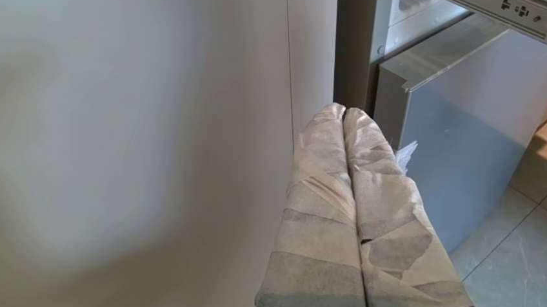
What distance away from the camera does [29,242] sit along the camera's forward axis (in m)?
0.354

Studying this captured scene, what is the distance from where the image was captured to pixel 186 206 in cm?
45.0

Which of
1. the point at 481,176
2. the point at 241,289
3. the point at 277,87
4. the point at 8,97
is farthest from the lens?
the point at 481,176

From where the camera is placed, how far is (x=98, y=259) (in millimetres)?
413

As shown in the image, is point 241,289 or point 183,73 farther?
point 241,289

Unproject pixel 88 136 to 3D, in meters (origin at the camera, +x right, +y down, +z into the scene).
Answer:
(-0.141, -0.014, 0.330)

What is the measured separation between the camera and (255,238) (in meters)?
0.578

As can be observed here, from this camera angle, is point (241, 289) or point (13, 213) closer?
point (13, 213)

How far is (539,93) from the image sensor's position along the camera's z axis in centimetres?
80.4

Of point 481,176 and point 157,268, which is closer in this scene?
point 157,268

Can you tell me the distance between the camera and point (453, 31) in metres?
0.534

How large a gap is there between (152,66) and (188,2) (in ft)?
0.185

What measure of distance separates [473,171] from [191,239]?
59.0cm

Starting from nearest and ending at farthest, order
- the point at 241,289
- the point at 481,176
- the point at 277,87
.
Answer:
the point at 277,87 → the point at 241,289 → the point at 481,176

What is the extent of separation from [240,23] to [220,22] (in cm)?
2.0

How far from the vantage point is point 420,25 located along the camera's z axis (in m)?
0.512

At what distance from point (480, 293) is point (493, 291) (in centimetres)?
3.7

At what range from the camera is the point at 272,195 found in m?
0.544

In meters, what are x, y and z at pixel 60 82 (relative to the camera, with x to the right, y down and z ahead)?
(-0.144, -0.049, 0.294)

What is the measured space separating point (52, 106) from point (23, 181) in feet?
0.210

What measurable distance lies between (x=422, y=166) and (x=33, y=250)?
0.487m

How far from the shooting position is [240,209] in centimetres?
51.7

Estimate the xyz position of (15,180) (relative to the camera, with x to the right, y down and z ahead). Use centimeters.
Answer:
(-18.6, 1.9, 31.5)
